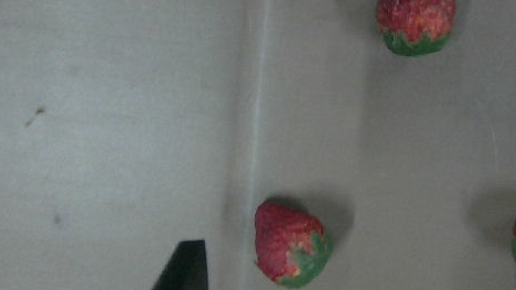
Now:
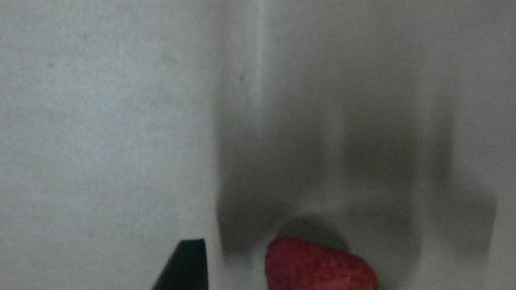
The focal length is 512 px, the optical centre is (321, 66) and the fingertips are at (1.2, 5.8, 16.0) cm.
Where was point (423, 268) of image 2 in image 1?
[355, 228]
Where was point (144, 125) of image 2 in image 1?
[185, 126]
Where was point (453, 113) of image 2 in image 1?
[375, 126]
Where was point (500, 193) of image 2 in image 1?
[403, 180]
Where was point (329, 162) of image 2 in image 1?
[298, 155]
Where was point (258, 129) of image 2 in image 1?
[256, 132]
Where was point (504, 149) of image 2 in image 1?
[406, 151]
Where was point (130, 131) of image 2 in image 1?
[176, 130]
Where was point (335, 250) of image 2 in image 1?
[299, 209]
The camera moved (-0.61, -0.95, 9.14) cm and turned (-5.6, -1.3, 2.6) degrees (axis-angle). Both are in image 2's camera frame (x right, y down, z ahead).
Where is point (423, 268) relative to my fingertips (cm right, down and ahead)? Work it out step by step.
In image 1: (355, 228)
Lens distortion: small
Without the rotation = (355, 228) rotated by (5.6, 1.3, -2.6) degrees = (372, 173)
Disparity in y = 173 − 268 = -95 px
Pixels from centre = 173 − 66 = 107 px
Depth = (focal length × move down − pixels from centre × move ahead) ÷ disparity = (512 × (-0.95) − 107 × 9.14) ÷ (-95) = (-486.4 − 977.98) ÷ (-95) = -1464.38 ÷ (-95) = 15.4 cm
Right of the camera = (x − centre x) × depth ÷ focal length = (423 − 321) × 15.4 ÷ 512 = 3.1 cm
Down from the camera = (y − centre y) × depth ÷ focal length = (268 − 66) × 15.4 ÷ 512 = 6.1 cm
Offset = (right, down, depth) − fingertips = (3.1, 6.1, 15.4) − (1.2, 5.8, 16.0) = (1.9, 0.3, -0.6) cm
Between the fingers? yes
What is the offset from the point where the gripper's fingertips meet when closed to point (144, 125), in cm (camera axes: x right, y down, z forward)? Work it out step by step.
In image 1: (185, 126)
Lens distortion: small
Without the rotation = (185, 126) rotated by (5.6, 1.3, -2.6) degrees = (200, 81)
Disparity in x = 200 − 144 = 56 px
Pixels from centre = 200 − 321 = -121 px
Depth = (focal length × move right − pixels from centre × move ahead) ÷ disparity = (512 × (-0.61) − (-121) × 9.14) ÷ 56 = (-312.32 − (-1105.94)) ÷ 56 = 793.62 ÷ 56 = 14.2 cm
Right of the camera = (x − centre x) × depth ÷ focal length = (144 − 321) × 14.2 ÷ 512 = -4.9 cm
Down from the camera = (y − centre y) × depth ÷ focal length = (125 − 66) × 14.2 ÷ 512 = 1.6 cm
Offset = (right, down, depth) − fingertips = (-4.9, 1.6, 14.2) − (1.2, 5.8, 16.0) = (-6.1, -4.2, -1.8) cm
Between the fingers? no
